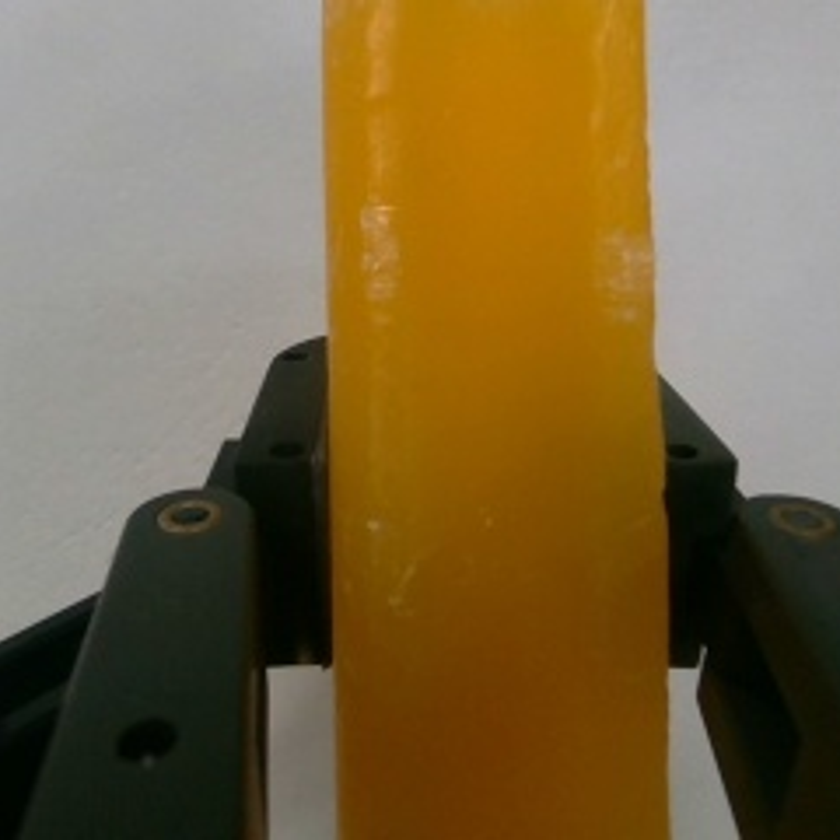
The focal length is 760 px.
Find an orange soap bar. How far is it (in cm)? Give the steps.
Position in the image: (498, 446)
Edge pixels: (330, 421), (659, 417)
Size in the image = √((659 - 330)² + (421 - 417)²) = 329 px
True size ≈ 3.4 cm
Distance = focal length × true size / size in the image = 760 × 3.4 / 329 = 7.9 cm
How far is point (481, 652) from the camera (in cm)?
7.4
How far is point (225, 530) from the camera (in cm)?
7.4
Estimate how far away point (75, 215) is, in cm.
16.3
